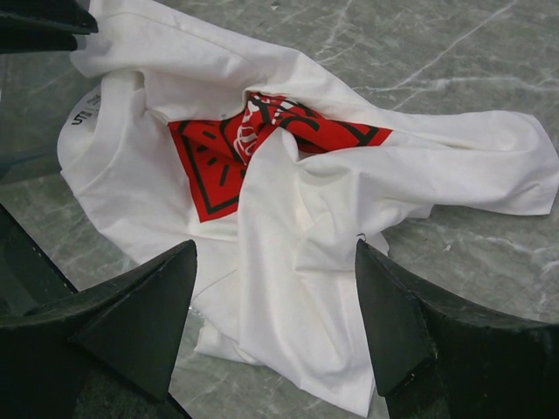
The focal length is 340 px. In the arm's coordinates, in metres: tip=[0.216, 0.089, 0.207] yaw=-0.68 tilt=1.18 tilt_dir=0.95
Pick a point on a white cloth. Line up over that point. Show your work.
White cloth: at (276, 292)
Spot straight below the gripper: (310, 284)
Gap right in the picture ≈ -0.032 m
Gap up in the picture ≈ -0.008 m
Picture right, in the arm's axes = (cos(yaw), sin(yaw)) = (cos(-0.68), sin(-0.68)) = (0.778, -0.629)
Picture up, in the arm's axes = (-sin(yaw), cos(yaw)) = (0.629, 0.778)
Move = gap right · picture right + gap up · picture up = -0.032 · (0.778, -0.629) + (-0.008) · (0.629, 0.778) = (-0.030, 0.014) m
New position = tip + move = (0.216, 0.089) + (-0.030, 0.014) = (0.186, 0.103) m
Distance to move = √((-0.030)² + 0.014²) = 0.033 m
Lined up already (within 0.02 m)? 0.033 ≥ 0.02, so no
